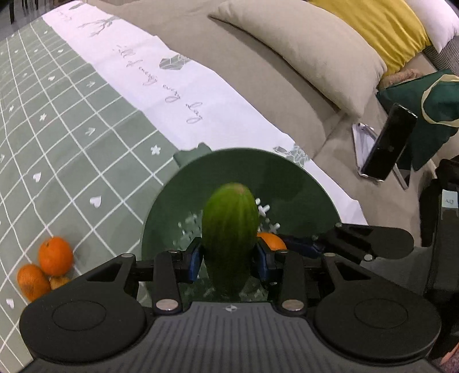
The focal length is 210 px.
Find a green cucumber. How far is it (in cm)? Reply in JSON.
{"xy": [229, 227], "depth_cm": 10.8}
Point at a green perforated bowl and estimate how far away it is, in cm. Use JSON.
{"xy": [301, 184], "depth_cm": 22.0}
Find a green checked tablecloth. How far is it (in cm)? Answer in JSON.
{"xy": [72, 115], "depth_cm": 24.1}
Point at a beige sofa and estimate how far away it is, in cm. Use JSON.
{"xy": [287, 72], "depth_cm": 40.5}
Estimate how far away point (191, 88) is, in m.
0.316
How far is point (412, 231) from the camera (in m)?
0.370
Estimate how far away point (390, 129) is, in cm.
29.1
